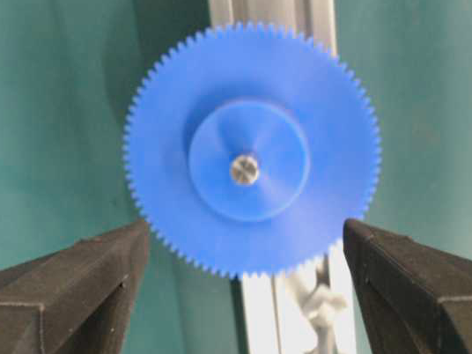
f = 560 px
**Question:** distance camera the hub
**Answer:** Around 24.2 cm

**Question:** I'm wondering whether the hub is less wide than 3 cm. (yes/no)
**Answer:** No

